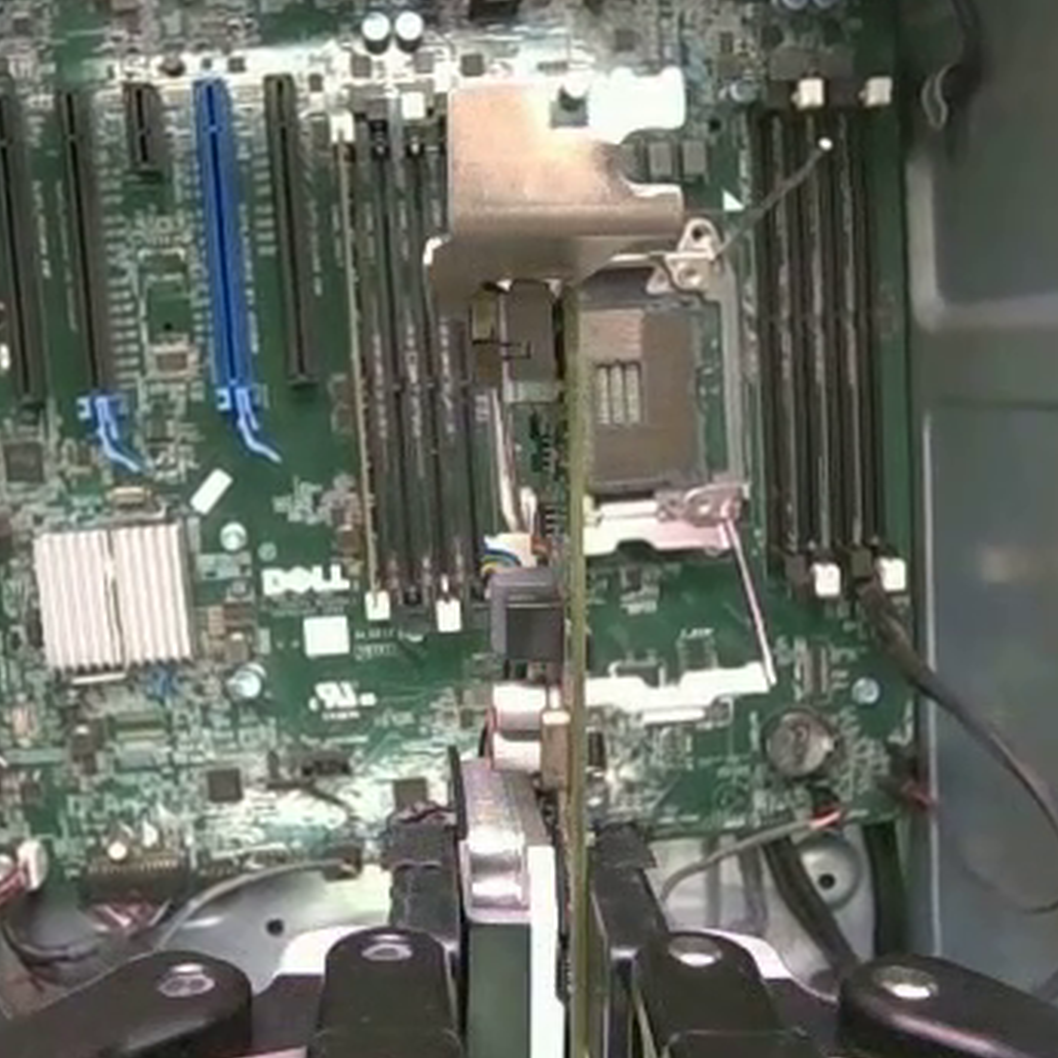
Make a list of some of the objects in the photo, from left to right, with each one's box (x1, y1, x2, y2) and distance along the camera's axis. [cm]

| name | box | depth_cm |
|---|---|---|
| silver metal heatsink | [34, 521, 193, 675] | 36.3 |
| black cable bundle | [764, 840, 862, 981] | 39.9 |
| black cable bundle | [862, 822, 911, 957] | 40.4 |

